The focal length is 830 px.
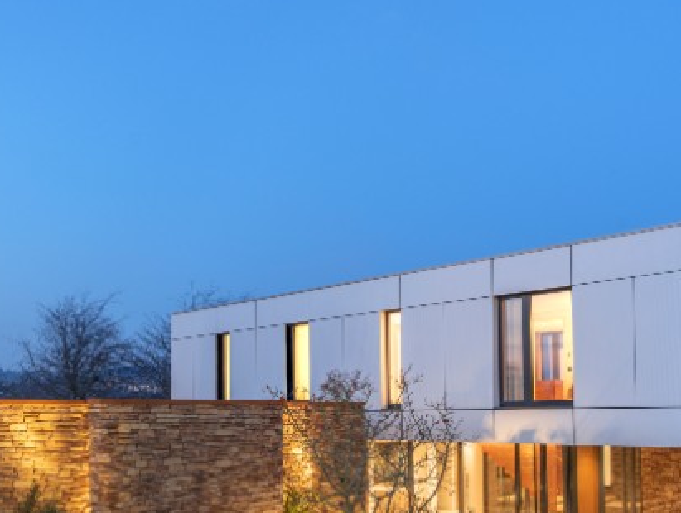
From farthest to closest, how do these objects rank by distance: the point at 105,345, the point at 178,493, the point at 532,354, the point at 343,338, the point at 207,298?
the point at 207,298 > the point at 105,345 > the point at 343,338 > the point at 532,354 > the point at 178,493

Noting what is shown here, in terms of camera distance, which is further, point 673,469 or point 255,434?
point 673,469

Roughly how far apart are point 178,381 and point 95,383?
1201 centimetres

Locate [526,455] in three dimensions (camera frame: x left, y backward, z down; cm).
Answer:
(-310, -1412, 336)

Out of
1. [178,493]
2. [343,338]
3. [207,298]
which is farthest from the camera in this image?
[207,298]

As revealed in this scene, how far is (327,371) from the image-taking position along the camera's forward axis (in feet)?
54.4

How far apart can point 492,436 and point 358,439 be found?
4.74m

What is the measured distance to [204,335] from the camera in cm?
1985

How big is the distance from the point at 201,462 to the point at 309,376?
5531mm

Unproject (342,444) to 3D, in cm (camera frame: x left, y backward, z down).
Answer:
(-2, -1000, 227)

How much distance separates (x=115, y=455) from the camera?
10.9 m

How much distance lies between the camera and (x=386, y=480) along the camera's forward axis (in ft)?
29.8

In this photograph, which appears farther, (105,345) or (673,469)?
(105,345)

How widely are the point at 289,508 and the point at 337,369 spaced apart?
3714 millimetres

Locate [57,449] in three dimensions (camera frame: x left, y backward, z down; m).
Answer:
(3.81, -10.95, 2.60)

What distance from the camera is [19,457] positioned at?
1067 centimetres

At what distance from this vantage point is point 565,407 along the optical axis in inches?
512

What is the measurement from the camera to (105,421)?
10943 millimetres

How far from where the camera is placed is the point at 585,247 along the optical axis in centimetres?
1296

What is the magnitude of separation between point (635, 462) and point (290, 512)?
6.24m

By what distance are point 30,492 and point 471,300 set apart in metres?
7.62

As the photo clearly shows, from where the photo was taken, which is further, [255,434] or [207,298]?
[207,298]

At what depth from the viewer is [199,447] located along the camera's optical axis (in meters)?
11.9
